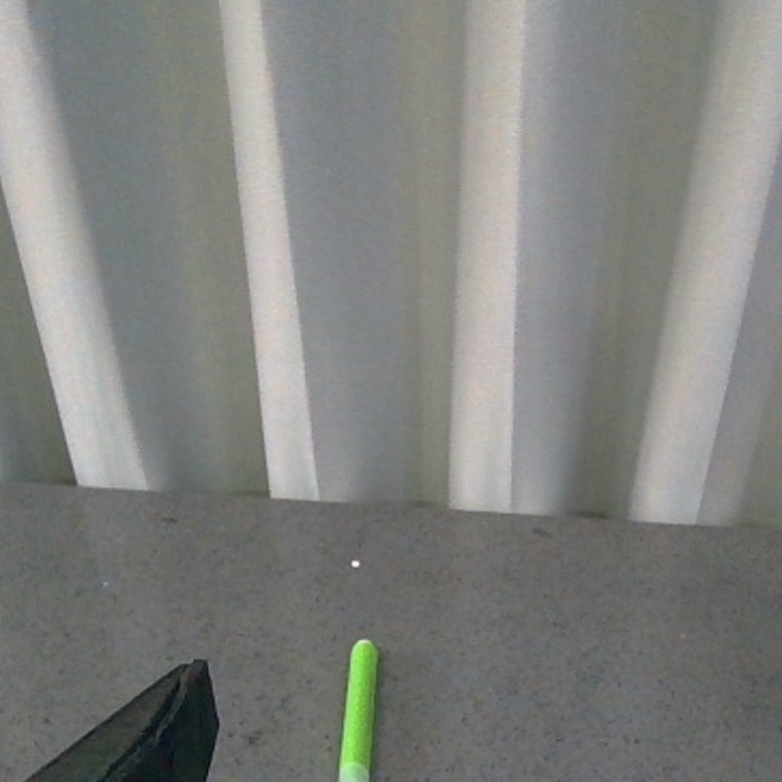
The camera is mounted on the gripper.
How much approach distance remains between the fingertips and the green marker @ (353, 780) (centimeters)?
23.2
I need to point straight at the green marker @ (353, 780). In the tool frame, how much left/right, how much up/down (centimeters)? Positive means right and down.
-7.0, 26.1
